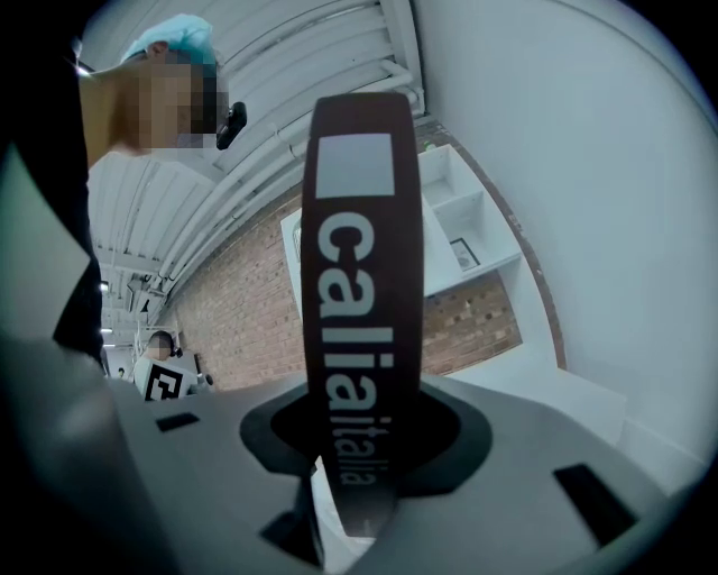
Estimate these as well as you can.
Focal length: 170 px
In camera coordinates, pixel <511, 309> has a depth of 760 mm.
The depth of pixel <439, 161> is 728 mm.
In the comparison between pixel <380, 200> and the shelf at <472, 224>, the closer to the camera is pixel <380, 200>.
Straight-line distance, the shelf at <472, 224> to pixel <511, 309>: 519 mm.
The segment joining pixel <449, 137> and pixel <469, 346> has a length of 1469 mm.
